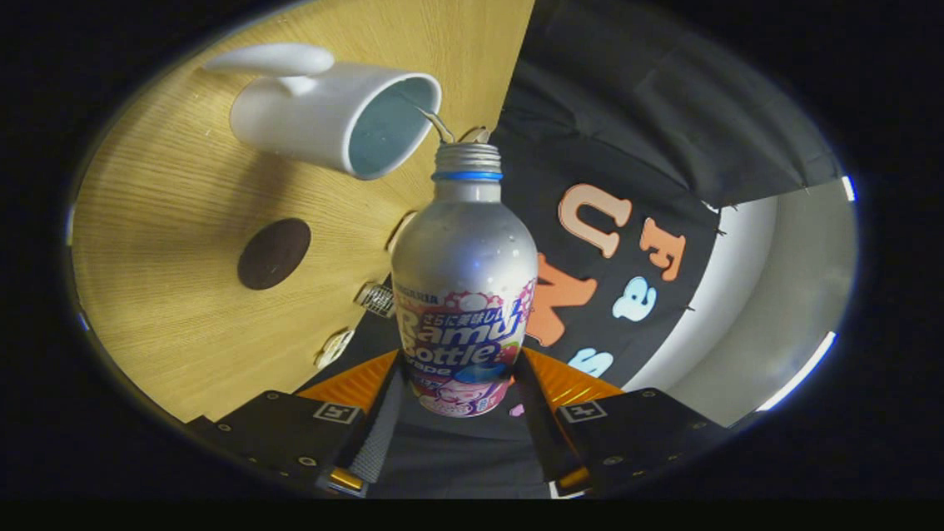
- is the bottle thinner than 4 inches across
- yes
